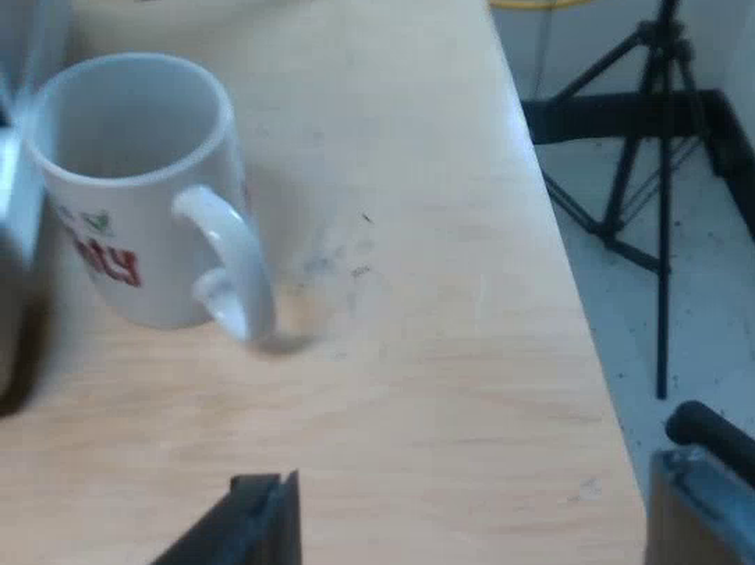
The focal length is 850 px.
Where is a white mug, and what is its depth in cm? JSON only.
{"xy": [131, 180], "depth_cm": 33.3}
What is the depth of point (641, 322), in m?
1.359
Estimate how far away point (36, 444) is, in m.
0.368
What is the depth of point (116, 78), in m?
0.377
